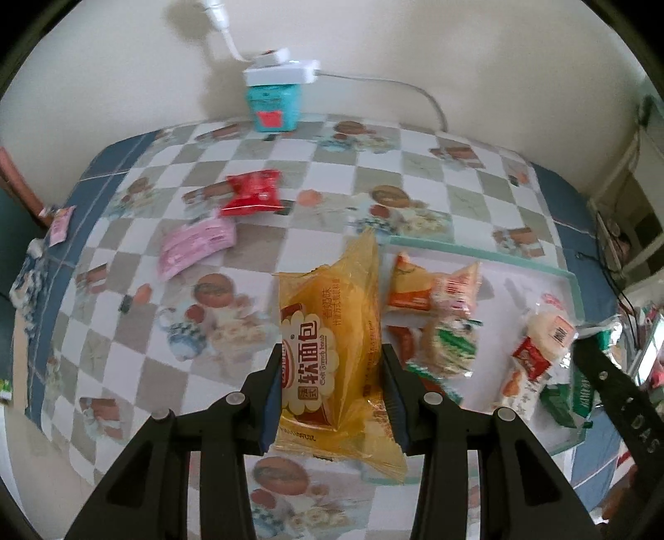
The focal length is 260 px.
I need to know which of point (483, 227) and point (160, 105) is farther from the camera. Answer: point (160, 105)
Point (172, 405) — depth? (Unit: centimeters) Answer: 20.3
Compared with point (201, 229), is point (297, 430) closer to the camera? Answer: Yep
How much distance separates the camera from point (193, 227)? (Unit: centimeters) Answer: 24.7
Depth estimate for point (501, 190), please. (Unit: centimeters) Answer: 32.5
how far apart point (297, 430) and point (172, 405)
(Unit: centimeters) Answer: 19.3
